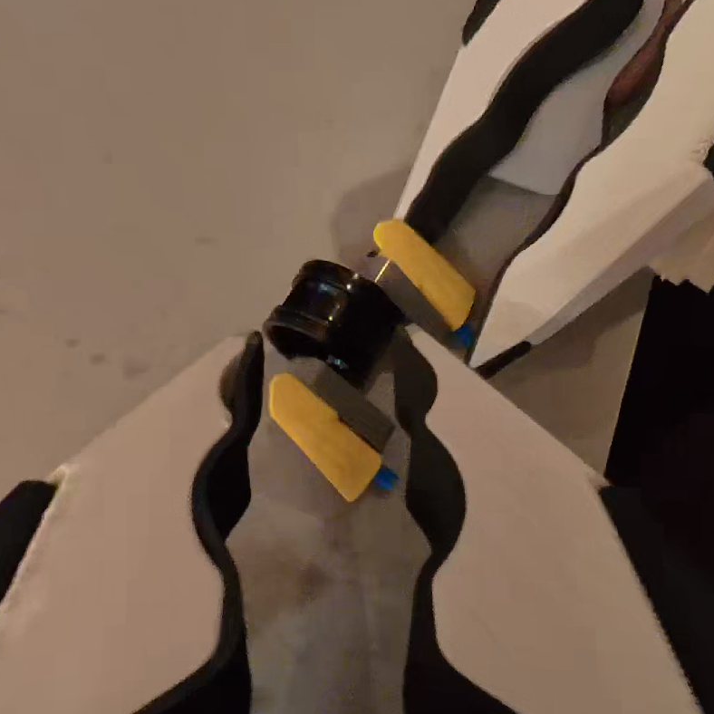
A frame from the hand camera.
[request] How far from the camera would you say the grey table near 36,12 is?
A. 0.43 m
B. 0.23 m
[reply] B
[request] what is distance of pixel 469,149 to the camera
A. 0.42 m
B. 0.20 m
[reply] B
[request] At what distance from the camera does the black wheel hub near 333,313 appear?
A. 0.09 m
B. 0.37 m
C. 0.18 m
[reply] C
